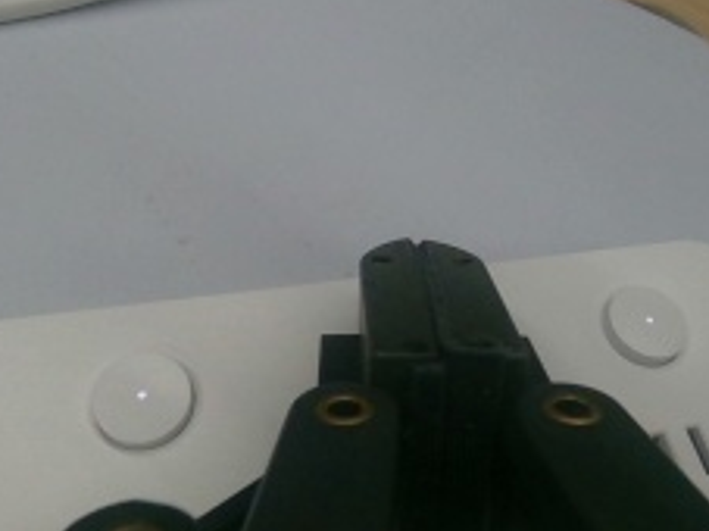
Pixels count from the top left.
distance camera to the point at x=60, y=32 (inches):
6.9
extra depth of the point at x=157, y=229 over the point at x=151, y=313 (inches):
1.7
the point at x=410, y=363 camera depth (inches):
3.0
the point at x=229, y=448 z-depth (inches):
3.8
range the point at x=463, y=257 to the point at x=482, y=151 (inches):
3.3
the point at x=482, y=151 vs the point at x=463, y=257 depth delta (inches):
3.0
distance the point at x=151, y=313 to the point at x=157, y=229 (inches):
1.9
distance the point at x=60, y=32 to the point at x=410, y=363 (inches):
5.9
